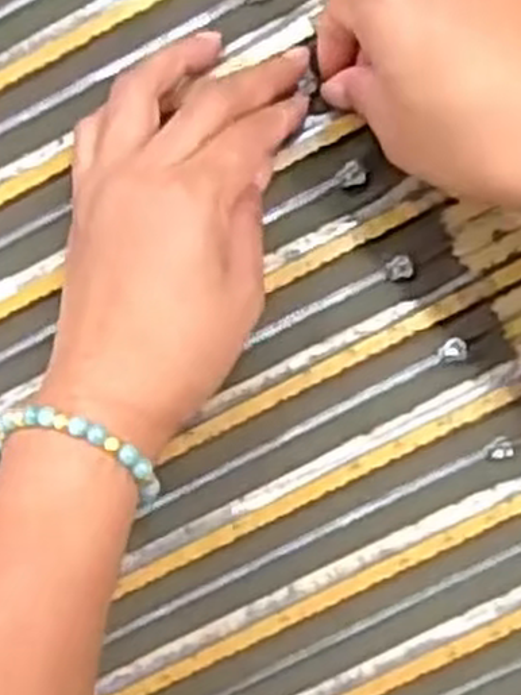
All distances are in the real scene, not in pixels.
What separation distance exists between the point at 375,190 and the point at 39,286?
0.141 meters

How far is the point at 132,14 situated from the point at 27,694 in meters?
0.272

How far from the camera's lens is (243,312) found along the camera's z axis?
0.367 meters

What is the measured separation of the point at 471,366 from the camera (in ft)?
1.339

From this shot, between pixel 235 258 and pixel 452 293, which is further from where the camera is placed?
pixel 452 293

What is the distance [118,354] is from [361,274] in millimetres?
113

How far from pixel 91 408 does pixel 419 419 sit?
0.137 metres

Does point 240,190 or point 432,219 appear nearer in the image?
point 240,190

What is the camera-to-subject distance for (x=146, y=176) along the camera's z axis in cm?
35.8

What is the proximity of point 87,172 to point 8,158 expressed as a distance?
0.170 feet

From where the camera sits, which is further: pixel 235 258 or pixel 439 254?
pixel 439 254

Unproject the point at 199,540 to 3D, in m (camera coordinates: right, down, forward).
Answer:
(-0.025, 0.078, 0.400)

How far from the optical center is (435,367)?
40.8 cm

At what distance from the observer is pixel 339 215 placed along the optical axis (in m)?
0.415

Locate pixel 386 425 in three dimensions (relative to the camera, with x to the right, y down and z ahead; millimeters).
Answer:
(50, 32, 409)

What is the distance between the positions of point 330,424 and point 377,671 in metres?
0.101

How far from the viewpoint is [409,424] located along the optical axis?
40.7 centimetres

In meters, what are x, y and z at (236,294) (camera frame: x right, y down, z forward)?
(-0.009, -0.019, 0.363)

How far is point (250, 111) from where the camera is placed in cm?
38.1

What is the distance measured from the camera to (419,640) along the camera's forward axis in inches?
15.81

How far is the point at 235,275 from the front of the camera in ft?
1.198
